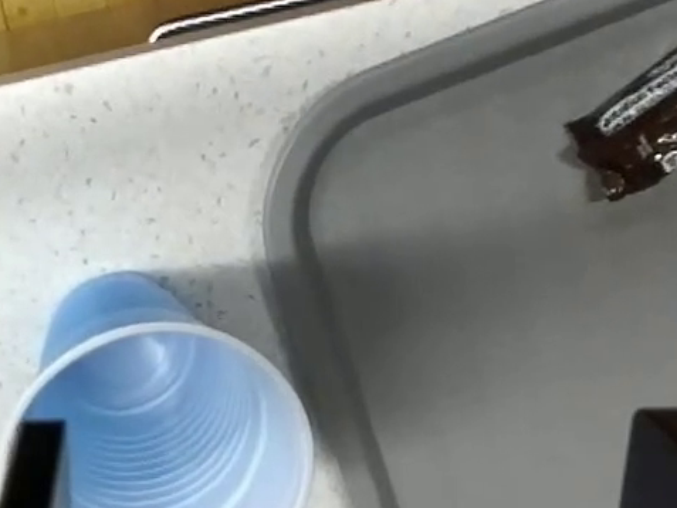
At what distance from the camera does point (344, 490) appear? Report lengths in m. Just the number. 0.447
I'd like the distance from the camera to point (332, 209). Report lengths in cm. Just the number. 40.8
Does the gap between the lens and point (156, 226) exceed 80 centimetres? No
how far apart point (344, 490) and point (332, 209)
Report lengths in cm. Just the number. 12.5
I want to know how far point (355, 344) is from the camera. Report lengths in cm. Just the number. 42.7
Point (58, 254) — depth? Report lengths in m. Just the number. 0.383
